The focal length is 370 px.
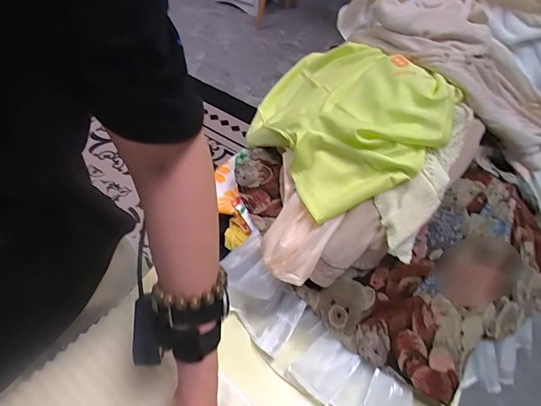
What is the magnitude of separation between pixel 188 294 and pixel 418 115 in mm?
355

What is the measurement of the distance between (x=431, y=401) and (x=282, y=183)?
369 mm

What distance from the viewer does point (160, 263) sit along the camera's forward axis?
13.53 inches

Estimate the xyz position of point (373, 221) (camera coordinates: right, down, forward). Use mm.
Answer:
(135, 24, 490)

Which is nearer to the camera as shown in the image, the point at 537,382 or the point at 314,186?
the point at 314,186

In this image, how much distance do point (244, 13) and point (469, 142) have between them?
88.13 inches

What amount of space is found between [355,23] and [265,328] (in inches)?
42.27

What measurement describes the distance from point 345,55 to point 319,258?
0.344m

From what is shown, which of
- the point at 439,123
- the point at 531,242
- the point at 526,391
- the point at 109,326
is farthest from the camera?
the point at 526,391

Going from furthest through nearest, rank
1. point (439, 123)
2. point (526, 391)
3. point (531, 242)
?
point (526, 391) → point (531, 242) → point (439, 123)

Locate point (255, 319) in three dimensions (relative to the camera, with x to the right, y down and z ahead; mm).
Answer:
(-23, 178, 569)

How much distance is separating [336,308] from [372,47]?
0.406 m

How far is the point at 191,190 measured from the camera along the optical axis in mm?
318

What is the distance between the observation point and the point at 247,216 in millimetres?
578

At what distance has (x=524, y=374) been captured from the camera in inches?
48.97

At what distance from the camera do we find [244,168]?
61.6 centimetres

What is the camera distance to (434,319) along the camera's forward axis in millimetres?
527

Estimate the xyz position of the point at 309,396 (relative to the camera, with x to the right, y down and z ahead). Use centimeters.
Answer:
(5.4, 26.3, 50.8)

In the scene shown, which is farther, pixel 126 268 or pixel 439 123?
pixel 126 268

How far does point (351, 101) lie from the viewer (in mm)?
546

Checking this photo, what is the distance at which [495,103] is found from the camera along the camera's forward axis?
1.782 feet

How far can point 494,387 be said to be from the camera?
534mm
